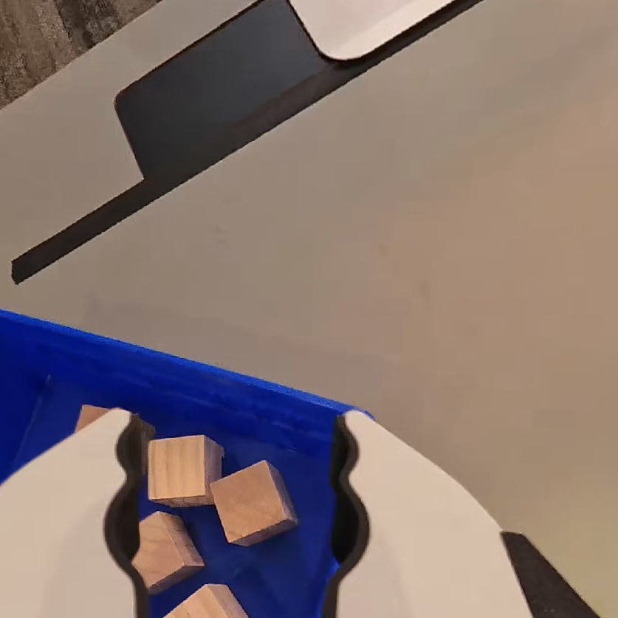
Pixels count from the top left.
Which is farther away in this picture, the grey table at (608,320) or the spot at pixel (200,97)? Probably the spot at pixel (200,97).
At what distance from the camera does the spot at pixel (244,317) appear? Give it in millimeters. It's roughly 435 mm from the lens.
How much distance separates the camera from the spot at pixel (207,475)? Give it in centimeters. About 35.4 cm from the camera.
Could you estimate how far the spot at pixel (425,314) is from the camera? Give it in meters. Roughly 0.407 m from the viewpoint.
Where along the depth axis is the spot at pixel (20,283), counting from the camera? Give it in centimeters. 49.4 cm, roughly.
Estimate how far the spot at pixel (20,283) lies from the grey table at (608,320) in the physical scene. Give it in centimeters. Close to 43.3 cm.
